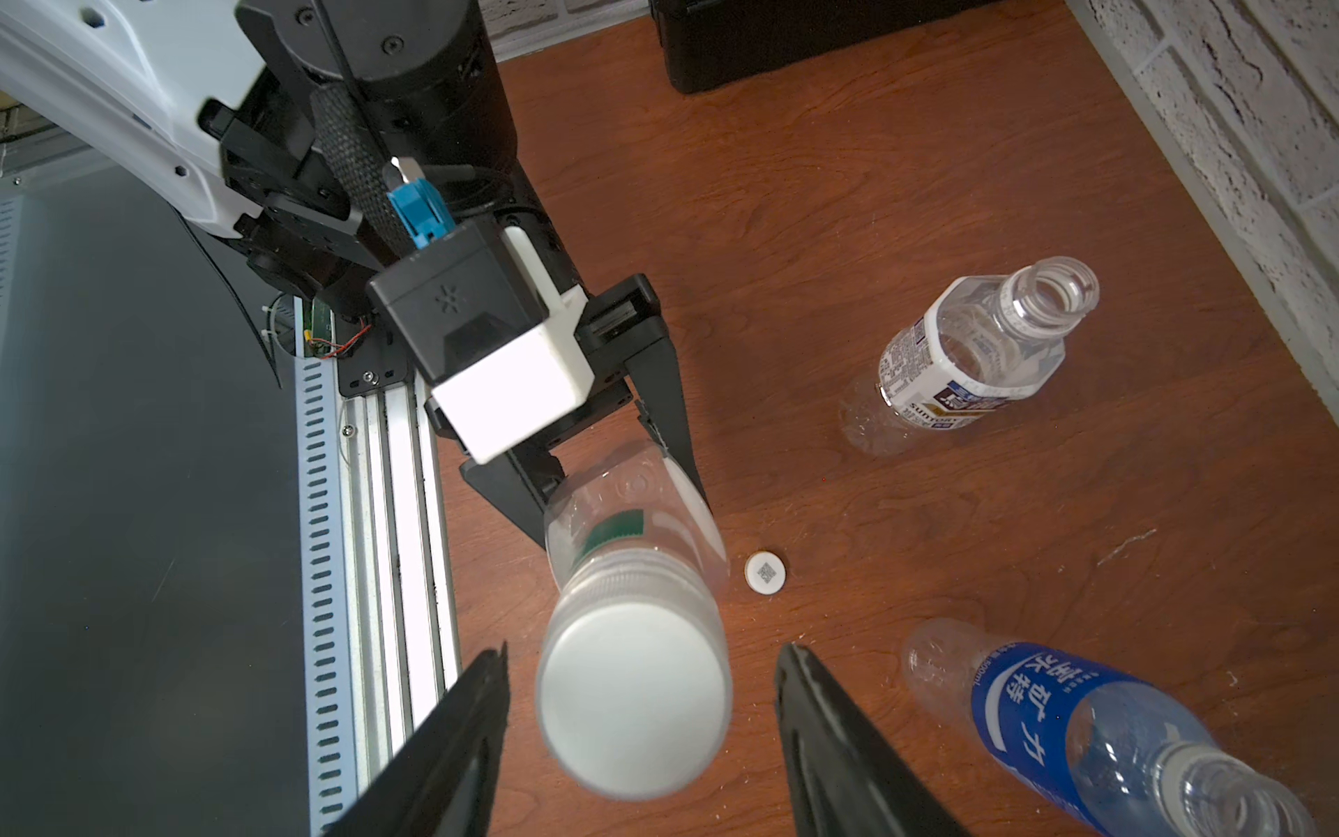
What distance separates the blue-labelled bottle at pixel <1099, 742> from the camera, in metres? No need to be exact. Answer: 0.19 metres
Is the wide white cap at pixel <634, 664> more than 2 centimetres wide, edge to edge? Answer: Yes
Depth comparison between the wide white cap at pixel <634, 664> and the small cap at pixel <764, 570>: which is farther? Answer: The small cap
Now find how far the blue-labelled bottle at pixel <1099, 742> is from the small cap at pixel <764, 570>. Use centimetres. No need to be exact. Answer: 20 centimetres
